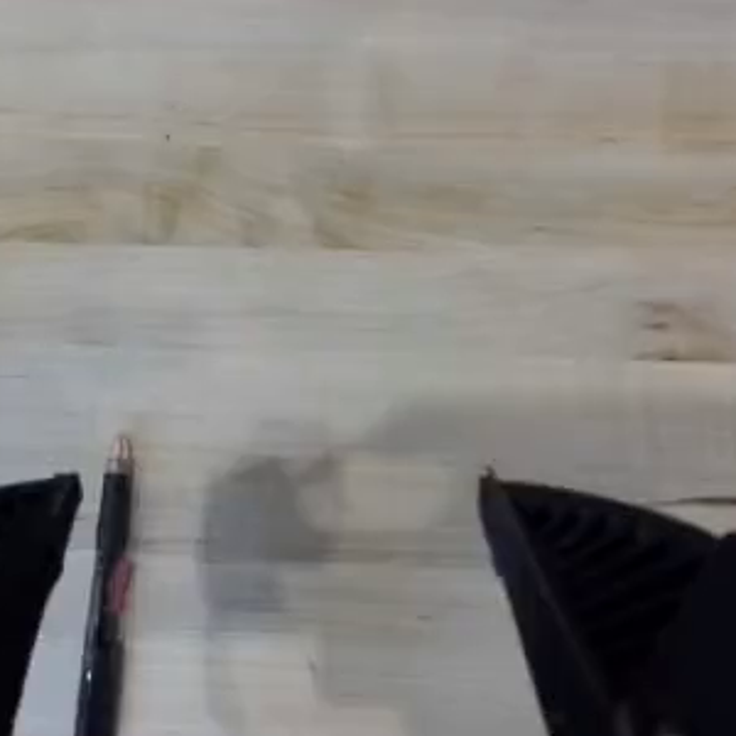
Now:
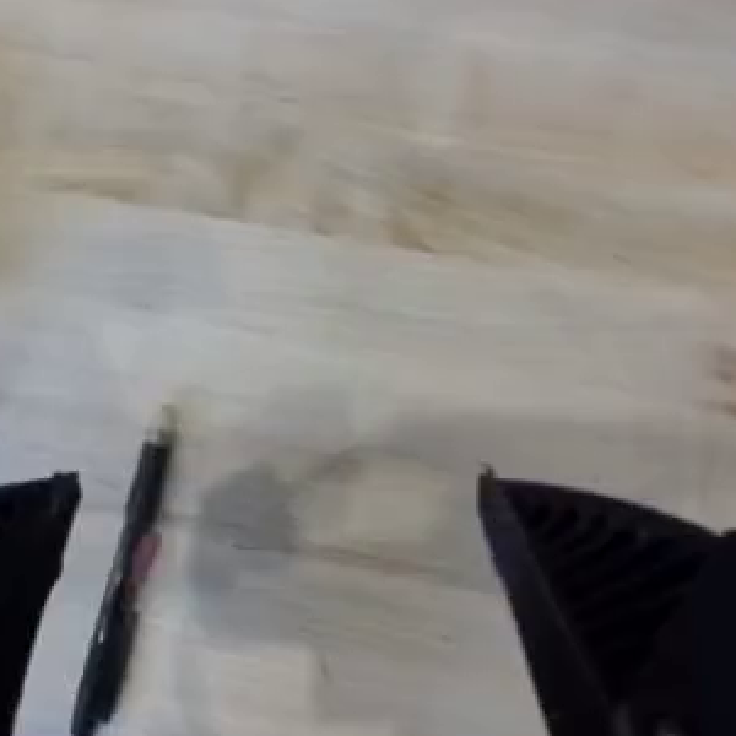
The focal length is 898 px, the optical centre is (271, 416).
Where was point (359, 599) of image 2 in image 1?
[338, 595]
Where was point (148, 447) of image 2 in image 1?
[109, 478]
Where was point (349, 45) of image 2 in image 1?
[252, 63]
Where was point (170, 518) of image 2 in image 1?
[140, 544]
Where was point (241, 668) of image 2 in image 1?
[233, 680]
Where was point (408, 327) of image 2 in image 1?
[347, 324]
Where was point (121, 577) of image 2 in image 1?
[100, 607]
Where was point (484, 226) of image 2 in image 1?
[406, 217]
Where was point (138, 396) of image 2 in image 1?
[95, 428]
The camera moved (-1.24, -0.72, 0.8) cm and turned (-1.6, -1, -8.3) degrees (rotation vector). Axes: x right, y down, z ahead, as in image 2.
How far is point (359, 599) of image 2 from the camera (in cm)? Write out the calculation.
Same point in image 1: (338, 595)
Lens distortion: small
With the camera's turn undone = (338, 595) rotated by (1.6, 1, 8.3) degrees = (329, 578)
Disparity in x = 329 - 359 = -30 px
Pixels from centre = 329 - 271 = 58 px
Depth = (focal length * move right - pixels from centre * move ahead) / disparity = (898 * (-1.24) - 58 * 0.8) / (-30) = (-1113.52 - 46.4) / (-30) = -1159.92 / (-30) = 38.7 cm
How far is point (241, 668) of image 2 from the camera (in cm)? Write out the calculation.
Same point in image 1: (233, 680)
Lens distortion: small
With the camera's turn undone = (233, 680) rotated by (1.6, 1, 8.3) degrees = (213, 646)
Disparity in x = 213 - 241 = -28 px
Pixels from centre = 213 - 271 = -58 px
Depth = (focal length * move right - pixels from centre * move ahead) / disparity = (898 * (-1.24) - (-58) * 0.8) / (-28) = (-1113.52 - (-46.4)) / (-28) = -1067.12 / (-28) = 38.1 cm
